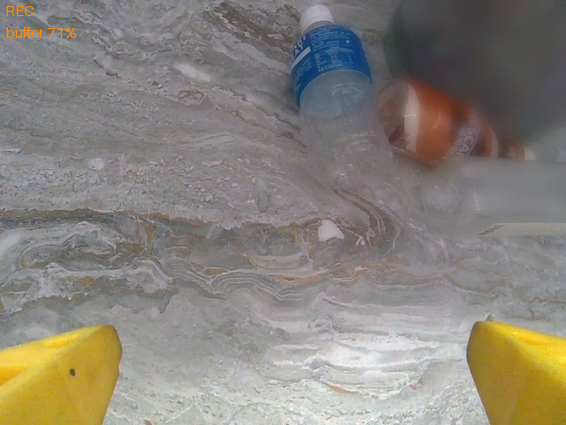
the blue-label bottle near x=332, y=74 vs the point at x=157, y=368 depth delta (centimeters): 5.0
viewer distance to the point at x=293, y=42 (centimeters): 34.4
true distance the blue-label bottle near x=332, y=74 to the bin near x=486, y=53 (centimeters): 13.6
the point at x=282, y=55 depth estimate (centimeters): 33.4
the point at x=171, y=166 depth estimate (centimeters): 26.1
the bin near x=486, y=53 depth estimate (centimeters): 28.4
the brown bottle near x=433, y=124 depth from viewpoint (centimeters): 27.3
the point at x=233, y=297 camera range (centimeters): 23.8
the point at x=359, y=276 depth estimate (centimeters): 26.7
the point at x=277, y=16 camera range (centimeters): 35.2
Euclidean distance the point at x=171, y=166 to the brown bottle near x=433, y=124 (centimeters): 20.7
